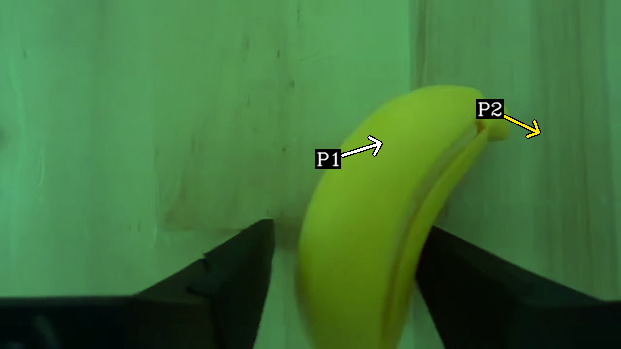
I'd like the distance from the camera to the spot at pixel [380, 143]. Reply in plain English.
The camera is separated from the spot at pixel [380, 143] by 81 millimeters.
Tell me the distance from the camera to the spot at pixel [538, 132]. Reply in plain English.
In camera coordinates, the spot at pixel [538, 132] has a depth of 110 millimeters.
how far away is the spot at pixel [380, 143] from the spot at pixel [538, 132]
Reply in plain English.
The spot at pixel [538, 132] and the spot at pixel [380, 143] are 69 millimeters apart.
